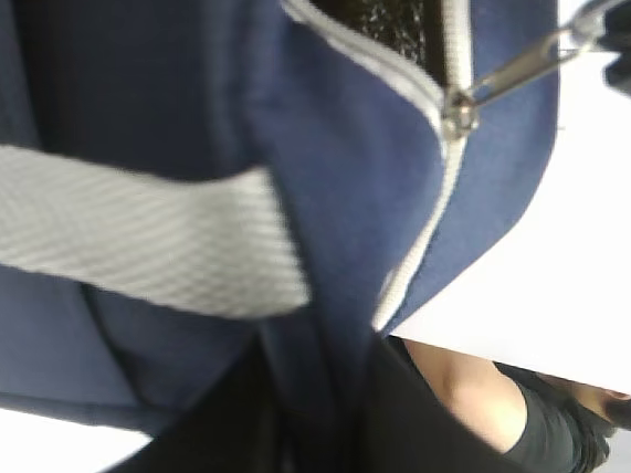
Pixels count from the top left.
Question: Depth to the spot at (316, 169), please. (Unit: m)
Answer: The depth is 0.102 m.

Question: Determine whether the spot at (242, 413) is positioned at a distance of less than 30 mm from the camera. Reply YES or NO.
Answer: NO

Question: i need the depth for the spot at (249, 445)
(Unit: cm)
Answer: Approximately 6.9 cm.

